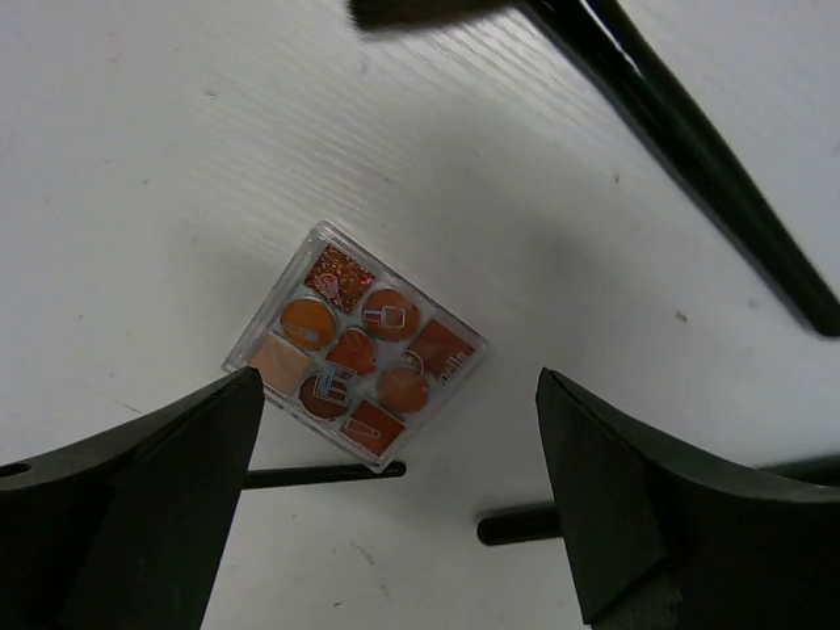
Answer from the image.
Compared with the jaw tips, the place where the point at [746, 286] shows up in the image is higher.
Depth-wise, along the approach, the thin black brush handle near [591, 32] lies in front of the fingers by 2.5 inches.
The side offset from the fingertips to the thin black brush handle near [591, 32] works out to 2.0 inches right.
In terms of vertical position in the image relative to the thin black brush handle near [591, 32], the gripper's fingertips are further down.
